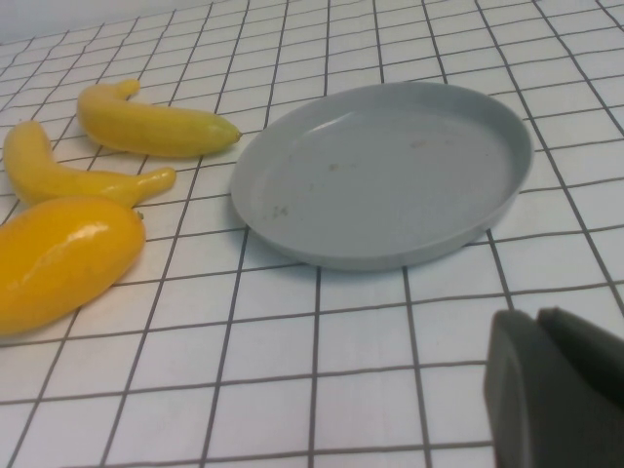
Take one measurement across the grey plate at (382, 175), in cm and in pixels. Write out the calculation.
Real span: about 18.4 cm
Edge pixels: (234, 203), (531, 150)
Apparent span = sqrt((531 - 234)^2 + (203 - 150)^2) = 302 px
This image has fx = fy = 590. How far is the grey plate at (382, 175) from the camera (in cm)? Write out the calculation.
Distance = focal length * real span / apparent span = 590 * 18.4 / 302 = 35.9 cm
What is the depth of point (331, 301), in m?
0.319
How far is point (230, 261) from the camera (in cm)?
36.0
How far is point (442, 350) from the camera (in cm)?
28.1
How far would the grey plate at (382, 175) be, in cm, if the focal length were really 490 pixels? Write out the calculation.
Distance = focal length * real span / apparent span = 490 * 18.4 / 302 = 29.9 cm
